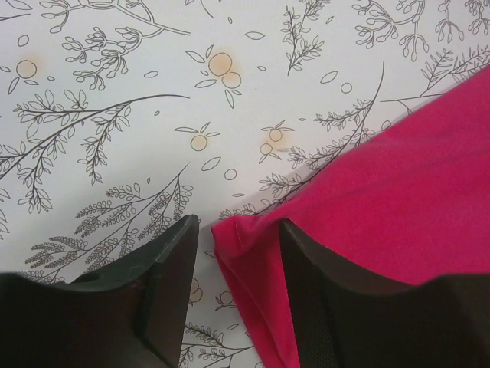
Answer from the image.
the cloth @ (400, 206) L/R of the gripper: right
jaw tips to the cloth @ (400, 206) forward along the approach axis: 1.4 cm
